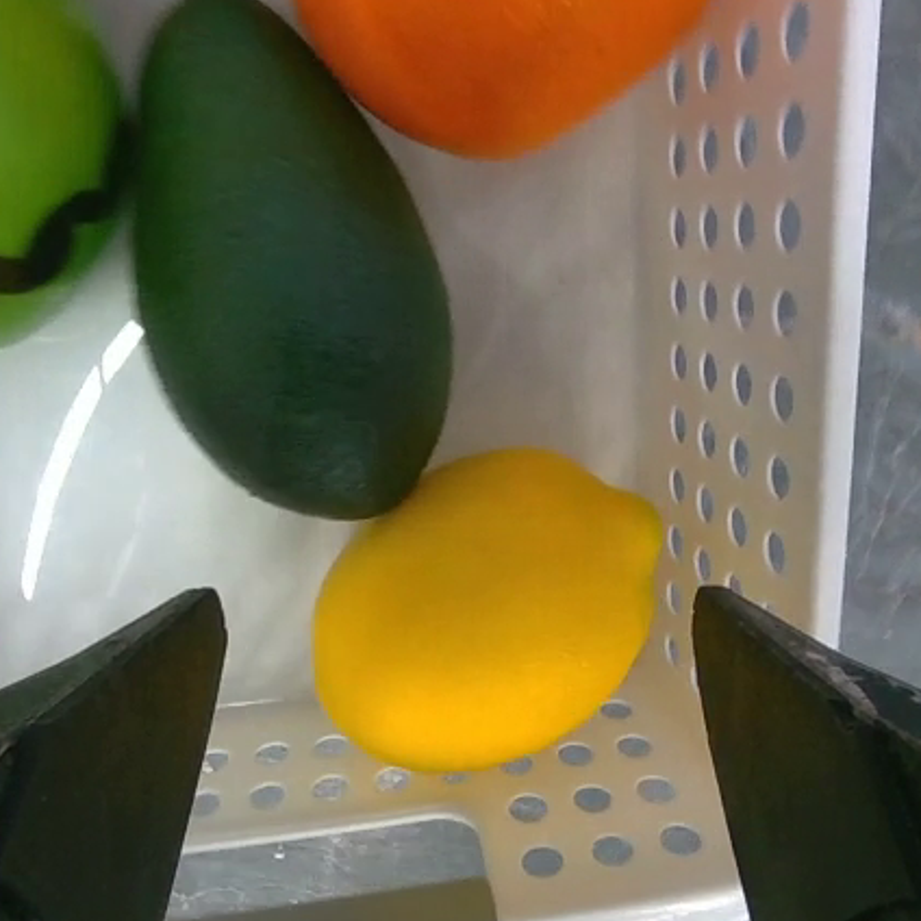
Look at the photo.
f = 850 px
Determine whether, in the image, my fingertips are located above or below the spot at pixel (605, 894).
Above
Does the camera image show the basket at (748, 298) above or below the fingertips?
Above
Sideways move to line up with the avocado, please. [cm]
3.0 left
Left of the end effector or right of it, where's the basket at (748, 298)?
right
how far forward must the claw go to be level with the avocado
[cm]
3.8
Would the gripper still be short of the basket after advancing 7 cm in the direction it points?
No
